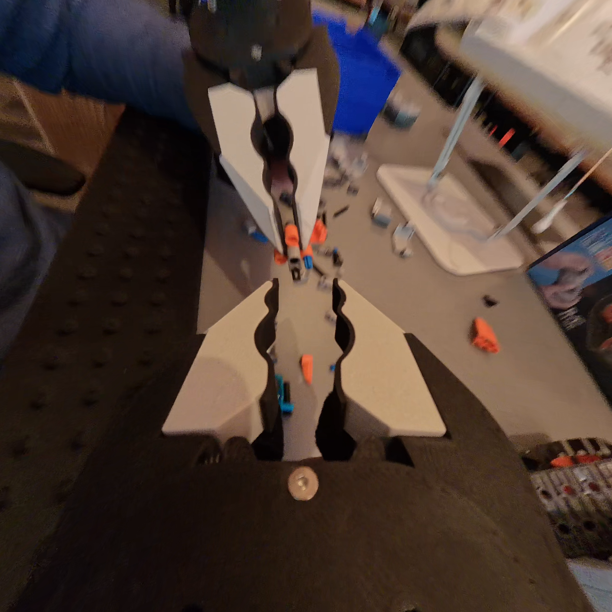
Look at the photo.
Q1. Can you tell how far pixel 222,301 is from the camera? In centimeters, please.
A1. 22.1cm from the camera.

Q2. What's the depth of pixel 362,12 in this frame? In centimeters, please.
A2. Pixel 362,12 sits about 145.4cm away.

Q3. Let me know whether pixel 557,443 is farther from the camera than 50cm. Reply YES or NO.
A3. NO

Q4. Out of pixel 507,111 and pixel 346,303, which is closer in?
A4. Pixel 346,303 is closer to the camera.

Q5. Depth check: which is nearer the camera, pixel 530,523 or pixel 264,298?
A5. Pretty sure it's pixel 530,523.

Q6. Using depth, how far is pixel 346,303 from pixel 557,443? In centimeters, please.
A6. About 25.9cm.

